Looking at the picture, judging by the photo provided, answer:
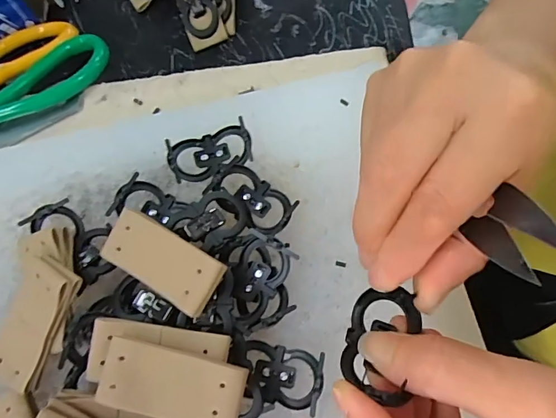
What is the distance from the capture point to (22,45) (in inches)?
13.07

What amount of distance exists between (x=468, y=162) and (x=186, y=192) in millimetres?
160

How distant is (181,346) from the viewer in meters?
0.198

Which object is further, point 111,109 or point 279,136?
point 111,109

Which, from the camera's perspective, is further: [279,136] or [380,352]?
[279,136]

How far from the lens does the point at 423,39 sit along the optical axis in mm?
1208

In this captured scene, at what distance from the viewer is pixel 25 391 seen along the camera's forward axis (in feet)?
0.690

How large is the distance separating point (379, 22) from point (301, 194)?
0.170m

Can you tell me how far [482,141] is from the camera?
134 millimetres

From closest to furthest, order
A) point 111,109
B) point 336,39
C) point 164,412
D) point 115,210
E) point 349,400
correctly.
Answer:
1. point 349,400
2. point 164,412
3. point 115,210
4. point 111,109
5. point 336,39

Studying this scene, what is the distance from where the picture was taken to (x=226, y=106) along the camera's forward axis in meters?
0.265

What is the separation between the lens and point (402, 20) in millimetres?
335

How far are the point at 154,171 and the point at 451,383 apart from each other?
0.628ft

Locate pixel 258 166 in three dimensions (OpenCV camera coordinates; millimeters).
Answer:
(-11, -24, 249)

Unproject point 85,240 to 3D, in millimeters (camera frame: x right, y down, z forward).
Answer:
(-104, 17, 236)

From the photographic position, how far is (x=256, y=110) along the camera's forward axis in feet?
0.863

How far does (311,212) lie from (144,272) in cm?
9.3

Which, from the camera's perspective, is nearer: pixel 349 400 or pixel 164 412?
pixel 349 400

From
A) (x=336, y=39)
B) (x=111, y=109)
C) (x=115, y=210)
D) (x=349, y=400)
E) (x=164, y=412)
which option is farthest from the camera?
(x=336, y=39)

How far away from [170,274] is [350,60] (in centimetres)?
18.8

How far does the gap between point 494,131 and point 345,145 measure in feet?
0.405

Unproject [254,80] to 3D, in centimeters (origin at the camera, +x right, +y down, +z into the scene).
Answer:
(-1.6, -8.7, 29.5)

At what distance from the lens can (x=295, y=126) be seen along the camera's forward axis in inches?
10.16
